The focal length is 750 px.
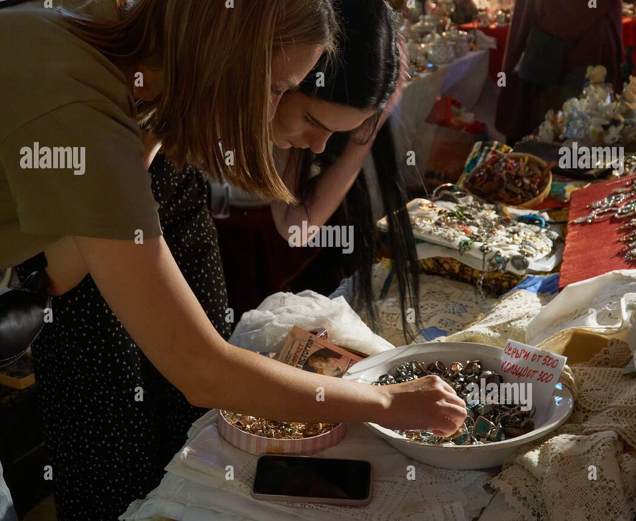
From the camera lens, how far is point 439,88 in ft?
12.6

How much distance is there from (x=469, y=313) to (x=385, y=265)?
30cm

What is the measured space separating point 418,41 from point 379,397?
334 centimetres

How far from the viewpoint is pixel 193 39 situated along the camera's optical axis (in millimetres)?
860

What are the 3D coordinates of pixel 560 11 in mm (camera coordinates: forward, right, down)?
(3418, 1112, -1141)

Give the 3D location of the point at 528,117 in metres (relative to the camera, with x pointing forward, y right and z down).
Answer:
(3.80, 1.07, -0.73)

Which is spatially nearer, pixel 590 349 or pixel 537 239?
pixel 590 349

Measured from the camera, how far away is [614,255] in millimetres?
1741

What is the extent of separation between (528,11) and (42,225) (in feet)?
10.8

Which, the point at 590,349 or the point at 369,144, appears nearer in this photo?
the point at 590,349

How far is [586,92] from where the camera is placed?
2.77m

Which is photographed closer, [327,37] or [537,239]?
[327,37]

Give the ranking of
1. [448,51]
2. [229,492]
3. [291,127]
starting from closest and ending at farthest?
1. [229,492]
2. [291,127]
3. [448,51]

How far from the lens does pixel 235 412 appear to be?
1.01 m

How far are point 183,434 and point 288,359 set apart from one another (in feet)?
1.37

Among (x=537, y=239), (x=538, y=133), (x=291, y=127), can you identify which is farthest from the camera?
(x=538, y=133)

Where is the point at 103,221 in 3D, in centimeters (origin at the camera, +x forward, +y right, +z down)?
(80, -23, -4)

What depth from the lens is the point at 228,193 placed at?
2.58 m

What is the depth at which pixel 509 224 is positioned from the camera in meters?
2.10

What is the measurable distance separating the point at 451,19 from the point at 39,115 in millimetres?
4271

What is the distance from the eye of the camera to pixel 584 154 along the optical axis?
2554mm

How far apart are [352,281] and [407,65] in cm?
59

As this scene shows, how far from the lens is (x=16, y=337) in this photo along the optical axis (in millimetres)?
1021
